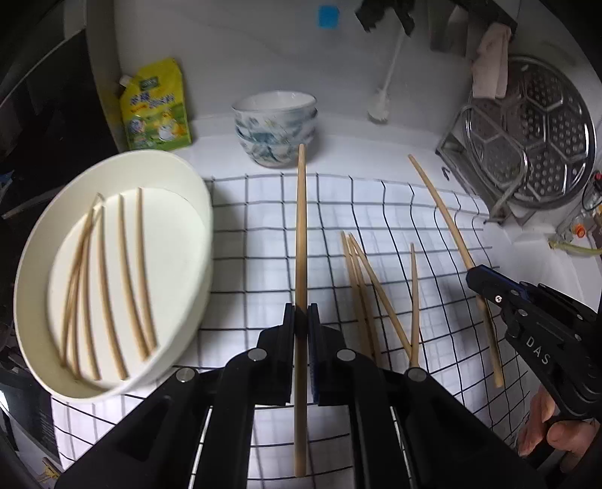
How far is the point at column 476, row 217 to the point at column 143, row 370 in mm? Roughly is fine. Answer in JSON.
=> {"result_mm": 486}
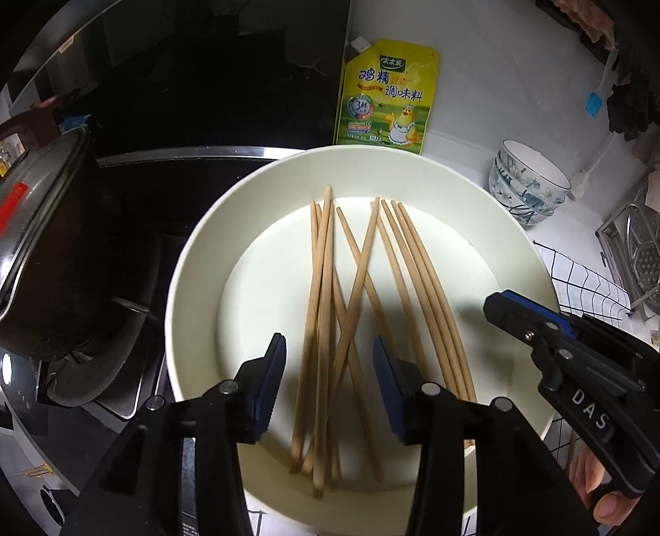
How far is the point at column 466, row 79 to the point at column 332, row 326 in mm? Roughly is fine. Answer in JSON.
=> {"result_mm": 371}
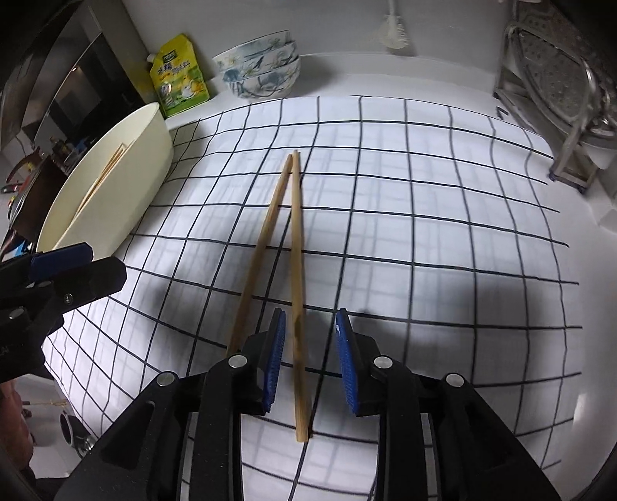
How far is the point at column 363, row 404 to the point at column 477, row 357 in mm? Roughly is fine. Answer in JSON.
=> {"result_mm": 102}
